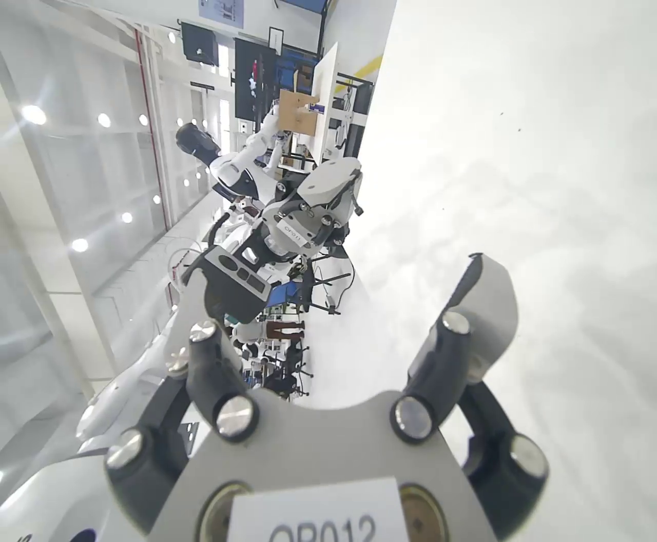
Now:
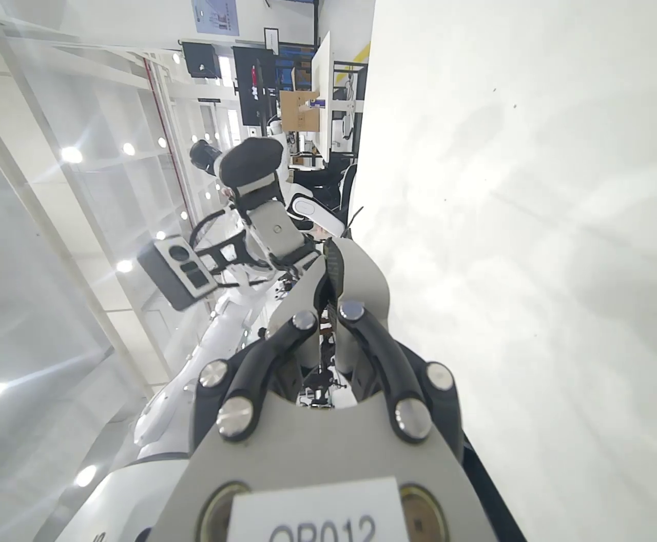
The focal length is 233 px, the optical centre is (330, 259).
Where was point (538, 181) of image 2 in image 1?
[540, 201]
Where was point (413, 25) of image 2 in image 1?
[429, 48]
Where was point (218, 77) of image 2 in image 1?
[215, 64]
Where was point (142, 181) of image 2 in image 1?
[114, 156]
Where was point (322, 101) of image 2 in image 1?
[322, 107]
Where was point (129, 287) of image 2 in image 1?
[81, 269]
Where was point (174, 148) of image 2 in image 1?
[156, 128]
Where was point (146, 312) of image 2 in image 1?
[97, 298]
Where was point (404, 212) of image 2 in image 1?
[400, 220]
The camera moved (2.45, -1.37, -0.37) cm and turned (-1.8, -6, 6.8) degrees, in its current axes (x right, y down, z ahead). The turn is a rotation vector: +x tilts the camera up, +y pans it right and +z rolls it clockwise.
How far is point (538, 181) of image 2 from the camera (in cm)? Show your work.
Match in image 1: (540, 201)
Lens distortion: small
With the camera's turn undone = (540, 201) rotated by (1.8, 6, -6.8) degrees = (581, 157)
Parallax in x = 581 - 538 = 43 px
Pixels from centre = 581 - 330 = 251 px
Depth = (focal length * move right - pixels from centre * move ahead) / parallax = (233 * 2.45 - 251 * (-0.37)) / 43 = (570.85 - (-92.87)) / 43 = 663.72 / 43 = 15.4 cm
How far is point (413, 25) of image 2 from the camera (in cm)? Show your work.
Match in image 1: (429, 48)
Lens distortion: small
With the camera's turn undone = (429, 48) rotated by (1.8, 6, -6.8) degrees = (434, 11)
Parallax in x = 434 - 413 = 21 px
Pixels from centre = 434 - 330 = 104 px
Depth = (focal length * move right - pixels from centre * move ahead) / parallax = (233 * 2.45 - 104 * (-0.37)) / 21 = (570.85 - (-38.48)) / 21 = 609.33 / 21 = 29.0 cm
